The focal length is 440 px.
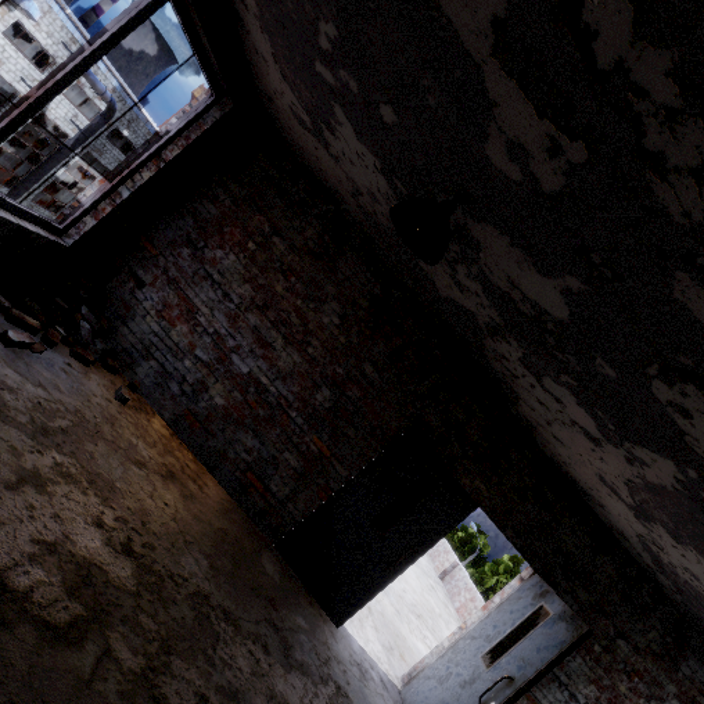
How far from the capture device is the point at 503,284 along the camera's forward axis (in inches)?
121

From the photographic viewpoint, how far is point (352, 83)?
2.90 m

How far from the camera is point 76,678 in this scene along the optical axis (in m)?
2.08

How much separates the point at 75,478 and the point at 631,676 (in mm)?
6543

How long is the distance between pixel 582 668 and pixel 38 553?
5994mm

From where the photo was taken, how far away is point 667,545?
3955 mm

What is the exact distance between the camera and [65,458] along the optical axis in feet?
10.7

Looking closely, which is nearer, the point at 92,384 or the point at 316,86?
the point at 316,86

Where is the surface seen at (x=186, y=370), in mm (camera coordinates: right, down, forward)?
(-1963, 240, 5238)

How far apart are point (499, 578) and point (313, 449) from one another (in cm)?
4509

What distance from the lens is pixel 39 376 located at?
12.4 feet

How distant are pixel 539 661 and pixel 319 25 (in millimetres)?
5467

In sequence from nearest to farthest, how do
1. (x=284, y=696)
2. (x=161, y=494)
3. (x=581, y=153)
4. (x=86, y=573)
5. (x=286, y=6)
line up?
(x=581, y=153) → (x=86, y=573) → (x=286, y=6) → (x=284, y=696) → (x=161, y=494)

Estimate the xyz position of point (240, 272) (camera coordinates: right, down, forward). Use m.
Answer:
(-1.32, -0.92, 5.31)

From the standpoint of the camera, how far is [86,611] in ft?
7.91

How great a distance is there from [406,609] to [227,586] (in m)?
5.50

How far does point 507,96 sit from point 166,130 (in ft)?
12.6

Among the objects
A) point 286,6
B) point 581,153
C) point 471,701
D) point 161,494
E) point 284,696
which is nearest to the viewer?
point 581,153

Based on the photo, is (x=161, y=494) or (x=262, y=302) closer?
(x=161, y=494)

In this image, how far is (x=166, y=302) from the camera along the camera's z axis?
5.27 meters

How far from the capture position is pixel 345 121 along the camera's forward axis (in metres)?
3.40

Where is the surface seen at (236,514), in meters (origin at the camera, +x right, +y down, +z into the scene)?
(-1.33, 1.87, 4.94)

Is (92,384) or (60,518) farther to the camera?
(92,384)
